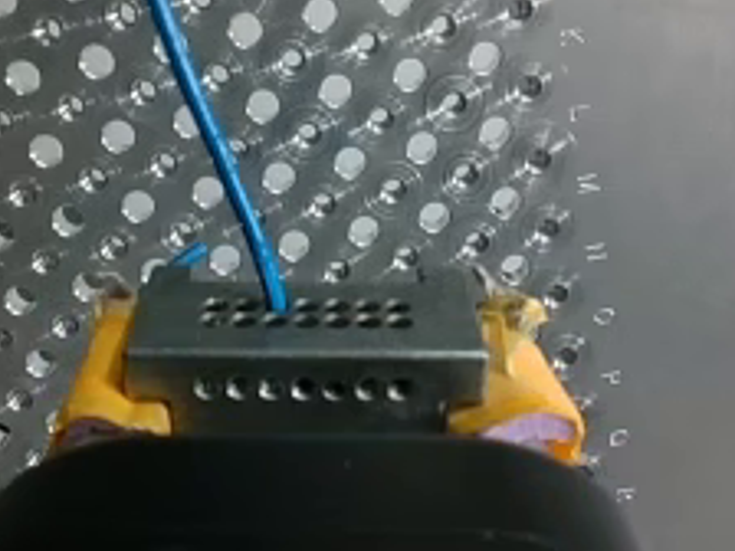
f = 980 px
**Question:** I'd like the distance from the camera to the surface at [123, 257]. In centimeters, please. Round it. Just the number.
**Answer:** 27

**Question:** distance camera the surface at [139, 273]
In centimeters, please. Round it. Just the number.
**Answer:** 28

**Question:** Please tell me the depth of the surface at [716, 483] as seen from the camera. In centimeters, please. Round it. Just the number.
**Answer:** 31

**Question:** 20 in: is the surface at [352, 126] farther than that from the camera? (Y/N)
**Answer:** N

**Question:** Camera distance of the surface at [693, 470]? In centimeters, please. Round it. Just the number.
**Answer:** 31

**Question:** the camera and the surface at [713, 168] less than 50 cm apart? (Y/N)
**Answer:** Y

